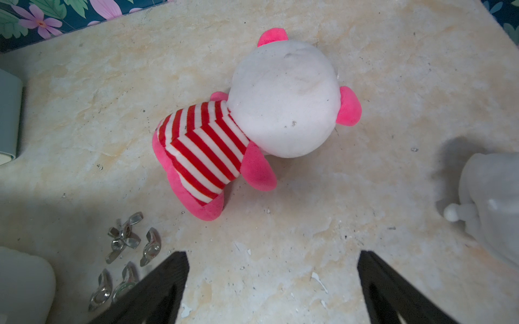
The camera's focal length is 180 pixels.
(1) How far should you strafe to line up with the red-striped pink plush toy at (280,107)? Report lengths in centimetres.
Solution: Right 1.0 cm
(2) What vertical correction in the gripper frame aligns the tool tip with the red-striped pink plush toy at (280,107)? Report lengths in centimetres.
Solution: Up 5.7 cm
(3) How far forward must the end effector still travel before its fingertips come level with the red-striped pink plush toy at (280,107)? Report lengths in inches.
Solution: 3.4 in
